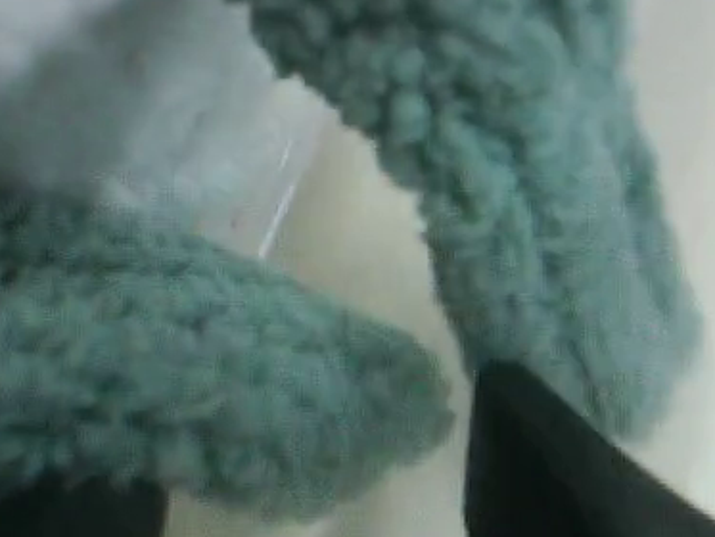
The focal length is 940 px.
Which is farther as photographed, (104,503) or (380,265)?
(380,265)

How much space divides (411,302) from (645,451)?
0.194 feet

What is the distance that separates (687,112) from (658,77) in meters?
0.01

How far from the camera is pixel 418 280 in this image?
0.658 ft

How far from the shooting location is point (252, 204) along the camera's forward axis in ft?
0.64

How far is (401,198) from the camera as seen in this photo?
0.20 metres

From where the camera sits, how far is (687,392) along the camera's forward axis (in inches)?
8.33

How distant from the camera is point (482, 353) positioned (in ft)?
0.40

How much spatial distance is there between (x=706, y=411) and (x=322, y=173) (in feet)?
0.33

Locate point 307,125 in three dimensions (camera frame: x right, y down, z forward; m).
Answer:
(-0.011, -0.031, 0.201)

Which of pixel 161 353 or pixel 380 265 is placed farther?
pixel 380 265

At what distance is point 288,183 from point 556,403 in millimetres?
104

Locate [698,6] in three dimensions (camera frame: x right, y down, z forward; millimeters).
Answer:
(85, -65, 237)

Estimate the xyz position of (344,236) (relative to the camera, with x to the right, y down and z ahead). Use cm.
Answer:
(-0.3, -0.7, 19.9)

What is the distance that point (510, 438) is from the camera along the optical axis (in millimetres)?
108

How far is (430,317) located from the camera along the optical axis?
0.652ft

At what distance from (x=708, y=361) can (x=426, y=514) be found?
7.5 cm

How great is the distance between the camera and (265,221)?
0.19 m

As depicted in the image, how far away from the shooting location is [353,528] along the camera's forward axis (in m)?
0.18
